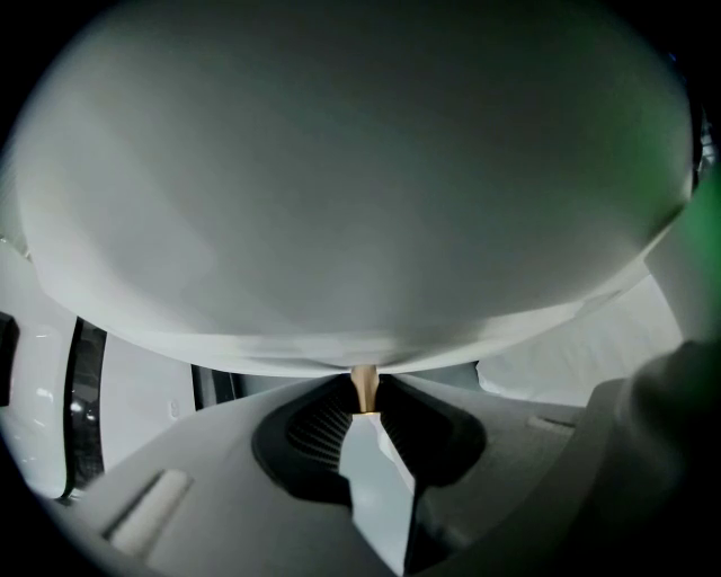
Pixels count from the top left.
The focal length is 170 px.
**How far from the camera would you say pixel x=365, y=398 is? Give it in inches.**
The depth is 4 in.

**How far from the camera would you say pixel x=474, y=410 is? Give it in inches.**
The depth is 2 in.

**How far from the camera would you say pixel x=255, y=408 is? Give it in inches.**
The depth is 2 in.

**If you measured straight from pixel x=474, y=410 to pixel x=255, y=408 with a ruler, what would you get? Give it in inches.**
Somewhere around 3 in.

